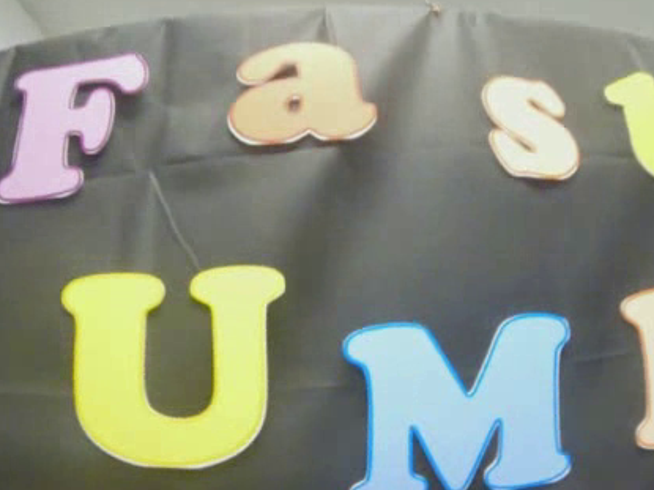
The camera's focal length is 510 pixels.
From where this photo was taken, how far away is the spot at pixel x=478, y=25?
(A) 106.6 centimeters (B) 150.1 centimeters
A
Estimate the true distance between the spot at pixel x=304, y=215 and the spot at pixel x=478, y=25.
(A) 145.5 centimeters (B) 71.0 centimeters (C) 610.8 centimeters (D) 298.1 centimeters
B
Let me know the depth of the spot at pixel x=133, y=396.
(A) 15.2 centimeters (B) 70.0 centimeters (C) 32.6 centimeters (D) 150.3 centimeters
B
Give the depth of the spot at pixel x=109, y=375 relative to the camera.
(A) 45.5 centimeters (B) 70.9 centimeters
B
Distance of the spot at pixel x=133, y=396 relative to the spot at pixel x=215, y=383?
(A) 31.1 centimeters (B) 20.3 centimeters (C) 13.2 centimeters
C
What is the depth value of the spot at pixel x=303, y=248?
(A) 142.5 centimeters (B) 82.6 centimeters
B
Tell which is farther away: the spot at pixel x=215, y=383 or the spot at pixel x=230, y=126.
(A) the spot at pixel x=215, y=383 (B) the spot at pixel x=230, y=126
B
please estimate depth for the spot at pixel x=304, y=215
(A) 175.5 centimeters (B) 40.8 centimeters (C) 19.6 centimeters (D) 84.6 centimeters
D
